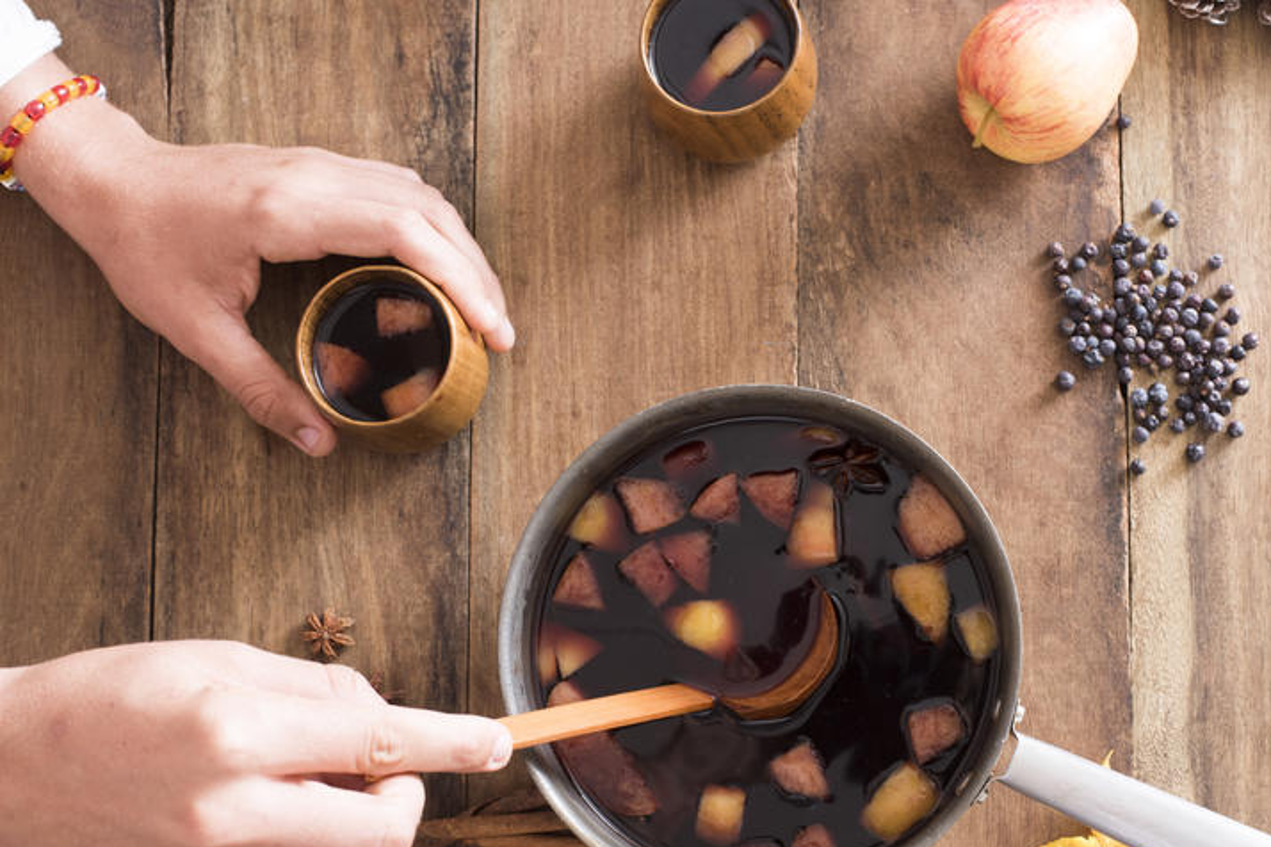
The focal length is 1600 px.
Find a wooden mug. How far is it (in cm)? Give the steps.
Pixel: (445, 394)
Opposite edges: (319, 290), (465, 424)
Span in the image = sqrt((465 - 319)**2 + (424 - 290)**2) = 198 px
Physical span ~ 8.0 cm
Depth = focal length * physical span / span in the image = 1600 * 8.0 / 198 = 64.6 cm
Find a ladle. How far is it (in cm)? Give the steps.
Pixel: (682, 696)
Opposite edges: (515, 735), (835, 657)
Span in the image = sqrt((835 - 515)**2 + (735 - 657)**2) = 329 px
Physical span ~ 12.4 cm
Depth = focal length * physical span / span in the image = 1600 * 12.4 / 329 = 60.3 cm
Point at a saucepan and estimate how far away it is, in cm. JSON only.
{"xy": [990, 748], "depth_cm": 57.5}
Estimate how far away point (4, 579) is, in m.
0.688
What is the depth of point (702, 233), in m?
0.689
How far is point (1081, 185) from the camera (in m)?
0.689
